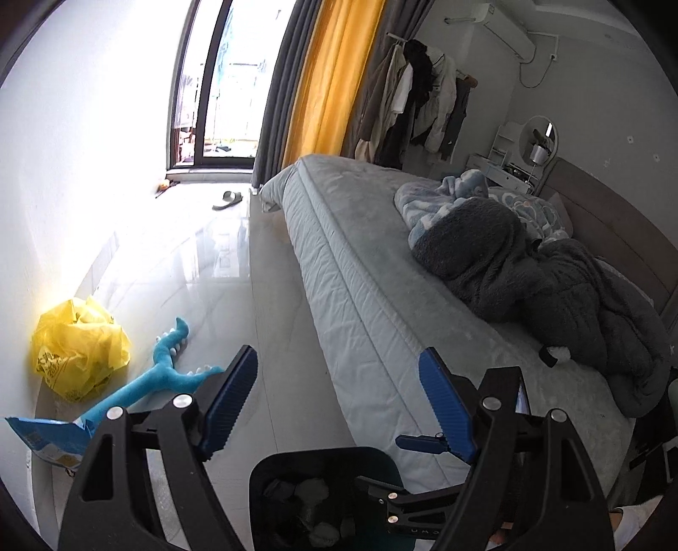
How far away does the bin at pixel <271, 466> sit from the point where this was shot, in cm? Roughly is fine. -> ~29 centimeters
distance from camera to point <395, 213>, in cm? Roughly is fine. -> ~66 centimeters
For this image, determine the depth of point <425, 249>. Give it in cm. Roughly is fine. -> ~43 centimeters
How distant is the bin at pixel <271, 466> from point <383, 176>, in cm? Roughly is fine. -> ~102 centimeters
